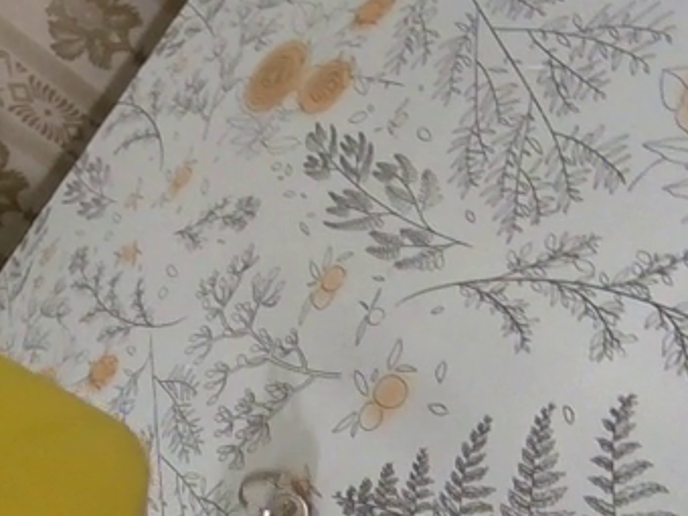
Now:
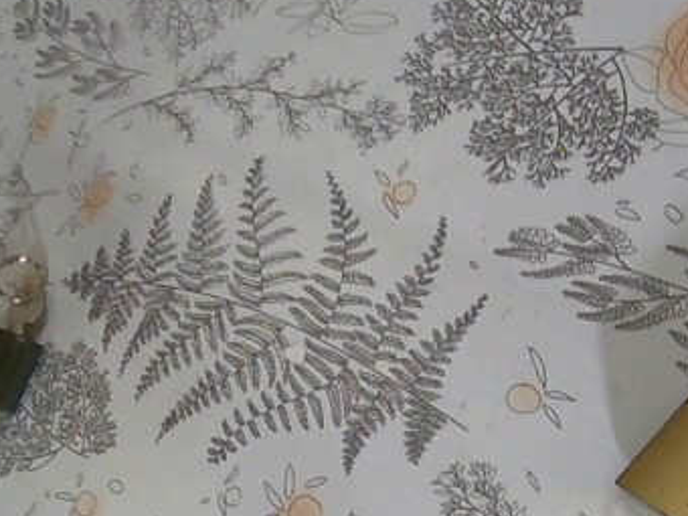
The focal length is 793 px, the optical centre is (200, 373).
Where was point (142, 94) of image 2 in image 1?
[459, 271]
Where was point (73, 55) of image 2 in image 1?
[373, 206]
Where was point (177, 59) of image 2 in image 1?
[510, 233]
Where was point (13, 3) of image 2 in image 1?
[306, 132]
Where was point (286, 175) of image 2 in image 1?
[670, 432]
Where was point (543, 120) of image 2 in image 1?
out of view
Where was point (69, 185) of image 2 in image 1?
[354, 370]
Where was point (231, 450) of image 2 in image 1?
out of view
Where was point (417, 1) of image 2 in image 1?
out of view
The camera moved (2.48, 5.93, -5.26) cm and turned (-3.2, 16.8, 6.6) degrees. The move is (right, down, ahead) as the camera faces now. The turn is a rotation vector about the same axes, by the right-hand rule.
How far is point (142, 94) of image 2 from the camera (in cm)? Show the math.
In image 1: (459, 271)
Lens distortion: small
With the camera's turn undone = (459, 271) rotated by (3.2, -16.8, -6.6) degrees = (204, 216)
Disparity in y = 216 - 94 = 122 px
Pixels from centre = 216 - 373 = -157 px
Depth = (focal length * move down - pixels from centre * move ahead) / disparity = (793 * 5.93 - (-157) * (-5.26)) / 122 = (4702.49 - 825.82) / 122 = 3876.67 / 122 = 31.8 cm
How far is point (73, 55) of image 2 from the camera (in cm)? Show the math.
In image 1: (373, 206)
Lens distortion: small
With the camera's turn undone = (373, 206) rotated by (3.2, -16.8, -6.6) degrees = (116, 157)
Disparity in y = 157 - 55 = 102 px
Pixels from centre = 157 - 373 = -216 px
Depth = (focal length * move down - pixels from centre * move ahead) / disparity = (793 * 5.93 - (-216) * (-5.26)) / 102 = (4702.49 - 1136.16) / 102 = 3566.33 / 102 = 35.0 cm
